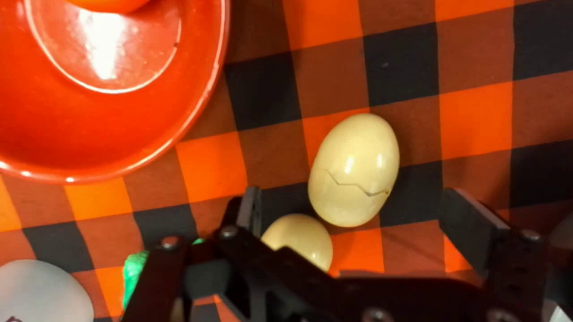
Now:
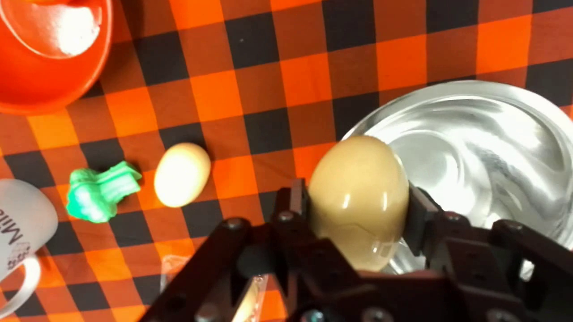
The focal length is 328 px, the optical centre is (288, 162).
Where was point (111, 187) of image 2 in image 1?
hidden
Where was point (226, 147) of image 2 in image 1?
hidden
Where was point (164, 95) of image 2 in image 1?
[261, 145]
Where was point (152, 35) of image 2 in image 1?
[252, 58]
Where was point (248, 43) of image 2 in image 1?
[395, 68]
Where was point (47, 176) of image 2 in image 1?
[84, 257]
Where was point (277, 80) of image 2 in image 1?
[432, 121]
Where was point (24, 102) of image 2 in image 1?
[66, 165]
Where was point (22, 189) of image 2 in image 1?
[47, 277]
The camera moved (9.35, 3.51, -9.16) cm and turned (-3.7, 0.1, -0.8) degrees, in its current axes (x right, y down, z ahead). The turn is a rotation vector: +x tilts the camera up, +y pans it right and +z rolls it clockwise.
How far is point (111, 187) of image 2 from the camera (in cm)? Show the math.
Match in image 1: hidden, so can't triangulate
Depth ~ 31.0 cm
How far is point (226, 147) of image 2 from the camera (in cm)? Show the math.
Match in image 1: hidden, so can't triangulate
Depth ~ 30.7 cm
